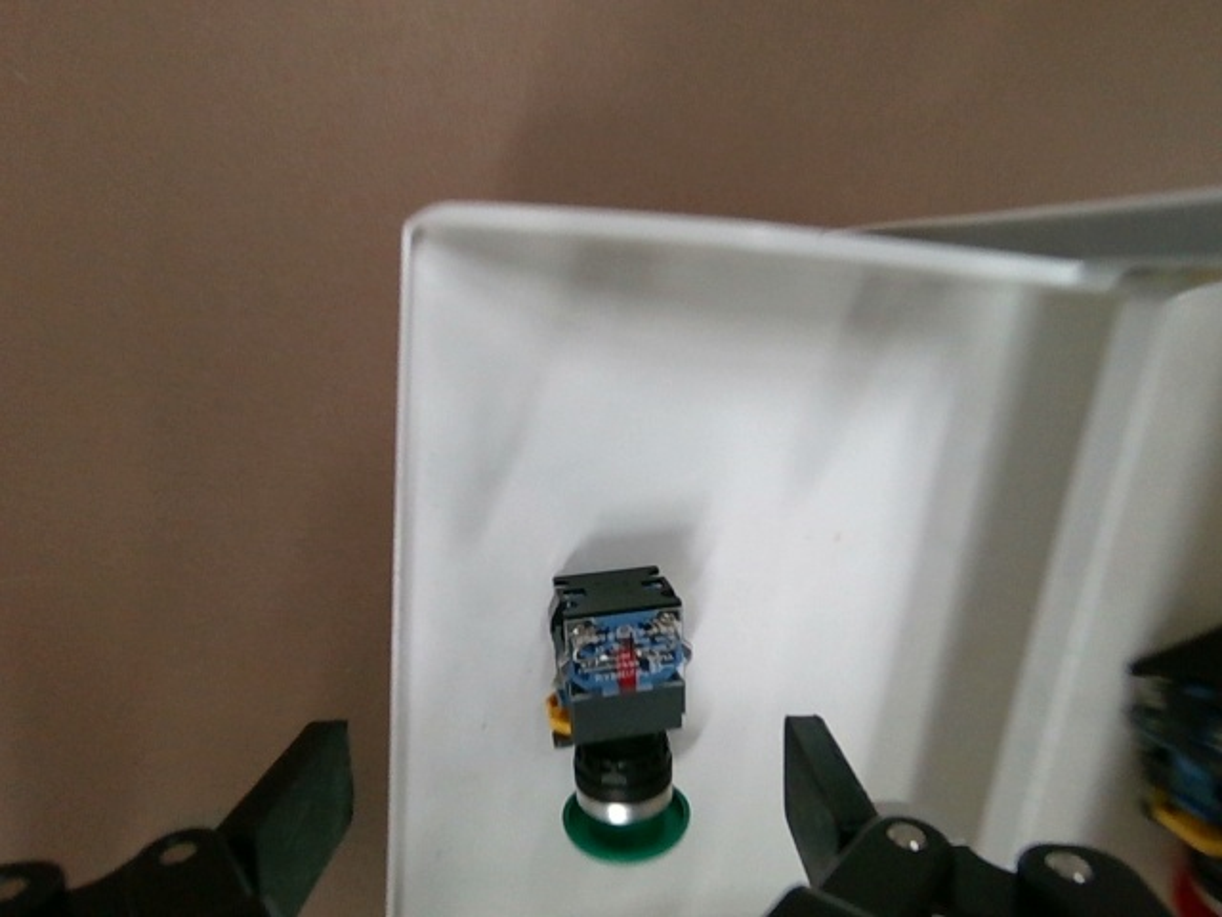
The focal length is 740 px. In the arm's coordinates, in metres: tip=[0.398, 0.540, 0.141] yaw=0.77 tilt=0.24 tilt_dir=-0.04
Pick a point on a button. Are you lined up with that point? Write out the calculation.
Button: pixel (623, 715)
Going straight down, the gripper lands at: (553, 654)
Error right in the picture ≈ 0.016 m
Error up in the picture ≈ -0.013 m
Picture right, in the arm's axes = (cos(yaw), sin(yaw)) = (cos(0.77), sin(0.77)) = (0.718, 0.696)
Picture up, in the arm's axes = (-sin(yaw), cos(yaw)) = (-0.696, 0.718)
Move = error right × picture right + error up × picture up = 0.016 × (0.718, 0.696) + (-0.013) × (-0.696, 0.718) = (0.021, 0.002) m
Target = tip + move = (0.398, 0.540) + (0.021, 0.002) = (0.419, 0.542) m
Distance to move = √(0.021² + 0.002²) = 0.021 m
Lined up (within 0.02 m)? 0.021 ≥ 0.02, so no
